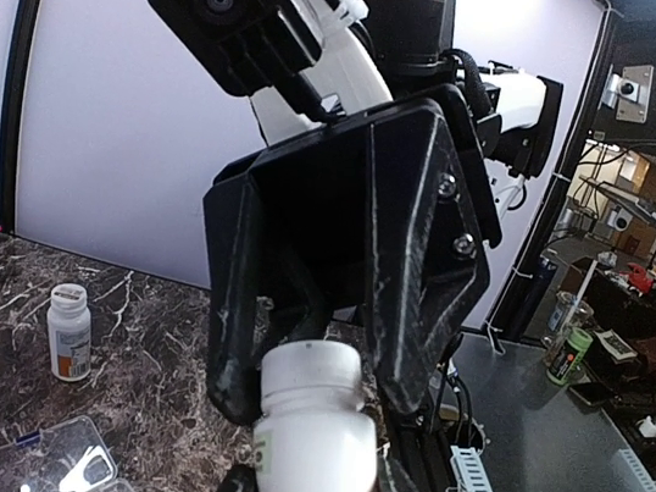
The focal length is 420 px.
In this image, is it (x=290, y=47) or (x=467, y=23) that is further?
(x=467, y=23)

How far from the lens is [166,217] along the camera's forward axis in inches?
27.40

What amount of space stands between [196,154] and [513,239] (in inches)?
23.67

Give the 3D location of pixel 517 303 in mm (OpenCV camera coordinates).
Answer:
(390, 115, 796)

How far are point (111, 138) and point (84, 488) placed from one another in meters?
0.560

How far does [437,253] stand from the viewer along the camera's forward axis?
0.131 m

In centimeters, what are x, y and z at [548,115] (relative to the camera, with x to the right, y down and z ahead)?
(24.9, -14.7, 41.3)

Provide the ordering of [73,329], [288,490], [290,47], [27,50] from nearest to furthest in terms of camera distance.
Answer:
[288,490] < [290,47] < [73,329] < [27,50]

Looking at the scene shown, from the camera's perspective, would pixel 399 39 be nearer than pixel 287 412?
No

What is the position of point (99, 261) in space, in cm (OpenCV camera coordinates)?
(-38.8, 2.5, 63.8)

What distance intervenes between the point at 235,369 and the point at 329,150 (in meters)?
0.074

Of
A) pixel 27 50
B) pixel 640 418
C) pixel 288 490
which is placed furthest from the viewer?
pixel 640 418

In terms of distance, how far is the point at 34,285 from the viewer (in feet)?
1.700

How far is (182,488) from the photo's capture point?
1.083 feet

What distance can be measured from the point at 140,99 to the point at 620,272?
4011mm

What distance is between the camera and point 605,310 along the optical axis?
2.965 m

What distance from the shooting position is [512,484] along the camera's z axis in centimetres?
44.6

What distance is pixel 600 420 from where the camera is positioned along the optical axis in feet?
2.067

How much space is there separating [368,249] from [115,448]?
38.3cm

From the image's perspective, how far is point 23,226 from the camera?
68.1 centimetres

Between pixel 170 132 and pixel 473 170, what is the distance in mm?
611

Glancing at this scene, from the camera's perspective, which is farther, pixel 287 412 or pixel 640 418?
pixel 640 418

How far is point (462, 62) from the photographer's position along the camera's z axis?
22.9 cm
